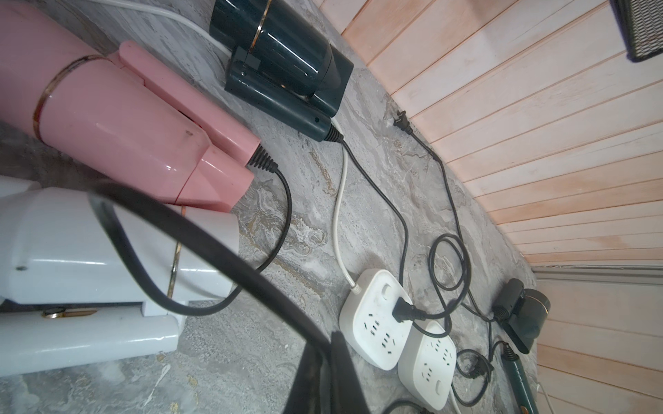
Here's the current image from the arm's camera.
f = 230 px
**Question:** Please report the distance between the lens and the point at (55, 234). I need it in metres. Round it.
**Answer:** 0.12

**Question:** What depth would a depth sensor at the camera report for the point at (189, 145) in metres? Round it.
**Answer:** 0.16

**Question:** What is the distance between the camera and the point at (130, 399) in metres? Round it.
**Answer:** 0.17

